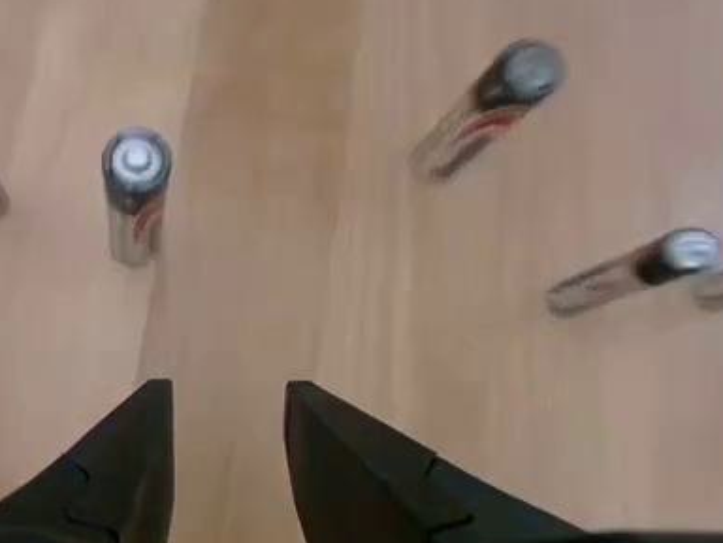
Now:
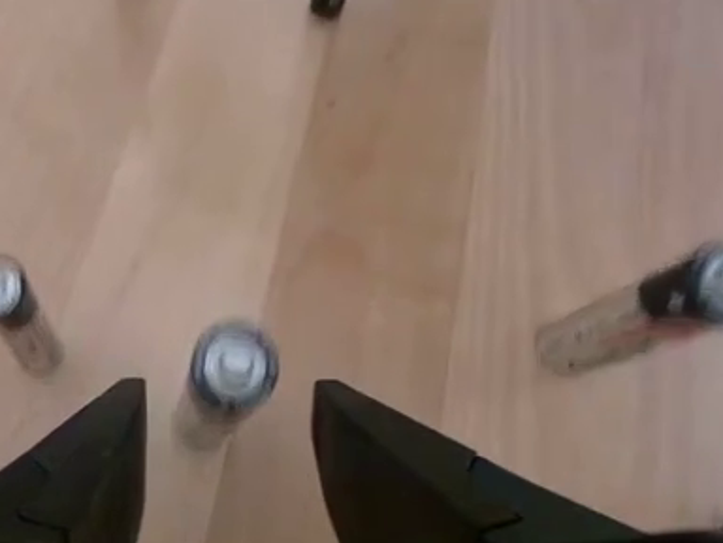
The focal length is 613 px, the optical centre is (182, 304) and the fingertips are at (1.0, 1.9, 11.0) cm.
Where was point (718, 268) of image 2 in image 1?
[520, 60]
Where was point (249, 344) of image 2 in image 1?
[147, 145]
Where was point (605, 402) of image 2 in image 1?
[467, 202]
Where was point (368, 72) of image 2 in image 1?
out of view
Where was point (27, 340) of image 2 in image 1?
out of view
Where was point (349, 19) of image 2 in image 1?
out of view
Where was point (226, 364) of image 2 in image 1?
[129, 159]
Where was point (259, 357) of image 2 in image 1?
[155, 153]
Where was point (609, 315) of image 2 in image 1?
[455, 117]
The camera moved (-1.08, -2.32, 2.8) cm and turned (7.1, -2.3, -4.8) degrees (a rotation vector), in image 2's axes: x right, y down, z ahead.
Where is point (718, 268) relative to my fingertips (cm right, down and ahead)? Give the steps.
Match in image 1: (520, 60)
Lens distortion: small
With the camera's turn undone = (520, 60) rotated by (-7.1, 2.3, 4.8) degrees = (555, 169)
Shift in x = 555 - 718 = -163 px
Pixels from centre = 555 - 182 = 373 px
Depth = (focal length * move right - pixels from centre * move ahead) / shift = (613 * (-1.08) - 373 * 2.8) / (-163) = (-662.04 - 1044.4) / (-163) = -1706.44 / (-163) = 10.5 cm
Right of the camera = (x - centre x) * depth / focal length = (718 - 182) * 10.5 / 613 = 9.2 cm
Down from the camera = (y - centre y) * depth / focal length = (268 - 304) * 10.5 / 613 = -0.6 cm
From the fingertips = (right, down, depth) - fingertips = (9.2, -0.6, 10.5) - (1.0, 1.9, 11.0) = (8.2, -2.5, -0.5) cm
Is that point where the fingertips would close? no
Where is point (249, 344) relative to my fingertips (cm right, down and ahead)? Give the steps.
Match in image 1: (147, 145)
Lens distortion: small
With the camera's turn undone = (147, 145) rotated by (-7.1, 2.3, 4.8) degrees = (182, 223)
Shift in y = 223 - 344 = -121 px
Pixels from centre = 223 - 304 = -81 px
Depth = (focal length * move down - pixels from centre * move ahead) / shift = (613 * (-2.32) - (-81) * 2.8) / (-121) = (-1422.16 - (-226.8)) / (-121) = -1195.36 / (-121) = 9.9 cm
Right of the camera = (x - centre x) * depth / focal length = (249 - 182) * 9.9 / 613 = 1.1 cm
Down from the camera = (y - centre y) * depth / focal length = (344 - 304) * 9.9 / 613 = 0.6 cm
From the fingertips = (right, down, depth) - fingertips = (1.1, 0.6, 9.9) - (1.0, 1.9, 11.0) = (0.1, -1.3, -1.1) cm
Is that point where the fingertips would close? maybe
